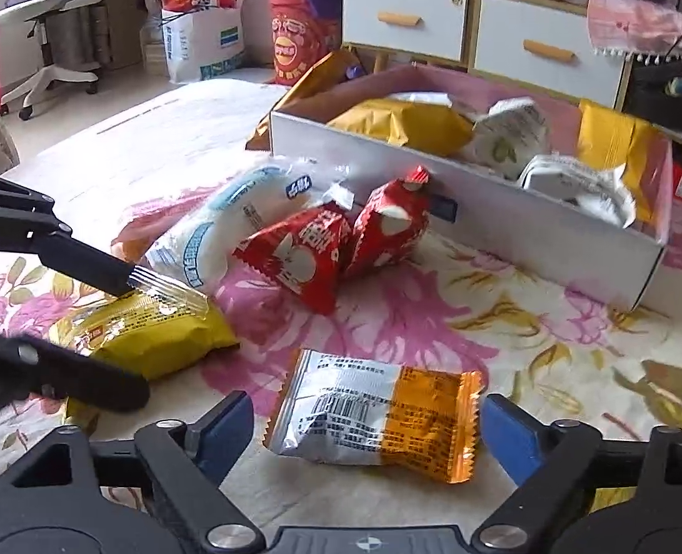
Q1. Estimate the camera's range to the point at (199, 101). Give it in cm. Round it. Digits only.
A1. 48

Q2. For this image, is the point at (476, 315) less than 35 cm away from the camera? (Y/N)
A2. Y

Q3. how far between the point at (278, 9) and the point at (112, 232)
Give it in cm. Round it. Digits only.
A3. 135

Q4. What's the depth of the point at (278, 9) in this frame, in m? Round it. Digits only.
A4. 1.33

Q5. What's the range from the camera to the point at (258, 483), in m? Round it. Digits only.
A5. 0.15

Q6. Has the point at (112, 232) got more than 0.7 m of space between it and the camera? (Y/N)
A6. N

